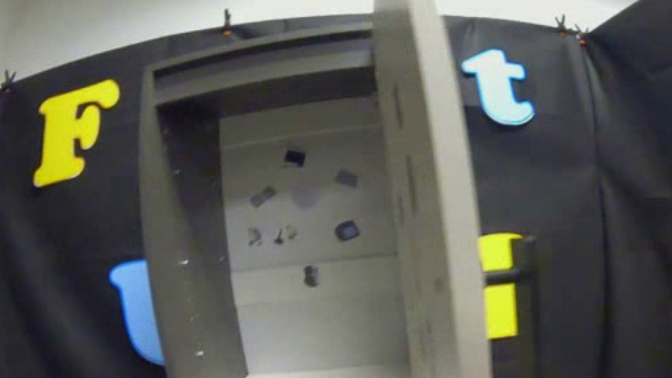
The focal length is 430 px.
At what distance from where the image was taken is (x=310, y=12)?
4.164 feet

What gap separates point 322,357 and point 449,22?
116.4cm

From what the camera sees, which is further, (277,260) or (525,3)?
(525,3)

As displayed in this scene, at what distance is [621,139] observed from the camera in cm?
110.2

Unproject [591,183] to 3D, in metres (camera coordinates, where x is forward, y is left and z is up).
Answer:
(1.172, -0.776, 0.060)

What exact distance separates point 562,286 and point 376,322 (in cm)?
67.4

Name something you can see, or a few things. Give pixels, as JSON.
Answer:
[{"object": "cabinet door", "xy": [437, 295]}]

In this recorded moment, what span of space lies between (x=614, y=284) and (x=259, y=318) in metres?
1.03

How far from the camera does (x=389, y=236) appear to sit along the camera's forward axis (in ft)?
2.75

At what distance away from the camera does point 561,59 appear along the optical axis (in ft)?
4.09

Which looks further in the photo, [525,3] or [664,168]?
[525,3]

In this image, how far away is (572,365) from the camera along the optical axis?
1.07 metres

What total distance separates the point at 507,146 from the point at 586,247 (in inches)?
16.76

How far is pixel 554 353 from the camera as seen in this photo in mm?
1086

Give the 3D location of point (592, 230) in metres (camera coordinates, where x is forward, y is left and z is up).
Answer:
(1.143, -0.774, -0.109)

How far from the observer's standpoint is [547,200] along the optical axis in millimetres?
1154

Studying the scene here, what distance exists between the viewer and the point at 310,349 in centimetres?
79.7
